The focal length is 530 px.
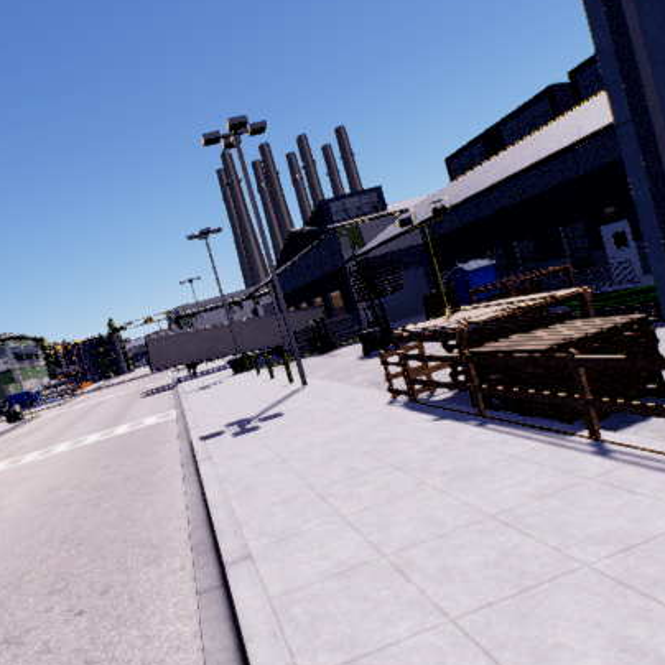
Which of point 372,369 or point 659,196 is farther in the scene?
point 372,369

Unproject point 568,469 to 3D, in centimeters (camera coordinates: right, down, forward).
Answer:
(272, 164, 663)

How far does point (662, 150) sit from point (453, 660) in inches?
177

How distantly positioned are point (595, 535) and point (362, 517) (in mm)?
2524

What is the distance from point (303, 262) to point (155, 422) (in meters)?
27.6

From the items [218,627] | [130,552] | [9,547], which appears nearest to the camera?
[218,627]

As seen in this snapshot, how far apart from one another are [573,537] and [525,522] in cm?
53

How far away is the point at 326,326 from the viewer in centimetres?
3654

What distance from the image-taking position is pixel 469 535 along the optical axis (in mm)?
5538

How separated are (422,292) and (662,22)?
3582 centimetres

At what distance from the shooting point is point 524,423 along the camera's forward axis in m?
8.68

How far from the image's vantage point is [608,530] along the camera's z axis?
5.09 metres

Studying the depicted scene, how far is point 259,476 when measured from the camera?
9.41m

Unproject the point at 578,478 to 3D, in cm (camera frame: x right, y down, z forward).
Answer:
(271, 165, 634)

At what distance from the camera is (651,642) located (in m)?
3.64

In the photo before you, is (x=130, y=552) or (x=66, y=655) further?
(x=130, y=552)

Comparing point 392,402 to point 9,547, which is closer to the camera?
point 9,547

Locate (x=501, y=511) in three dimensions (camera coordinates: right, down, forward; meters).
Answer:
(1.76, 1.93, 5.94)

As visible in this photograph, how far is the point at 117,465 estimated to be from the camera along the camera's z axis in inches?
599

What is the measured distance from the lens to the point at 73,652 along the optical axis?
5.34 metres

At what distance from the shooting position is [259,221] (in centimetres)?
1955

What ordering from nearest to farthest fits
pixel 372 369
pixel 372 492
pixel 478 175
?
pixel 372 492
pixel 372 369
pixel 478 175

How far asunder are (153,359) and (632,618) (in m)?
41.1
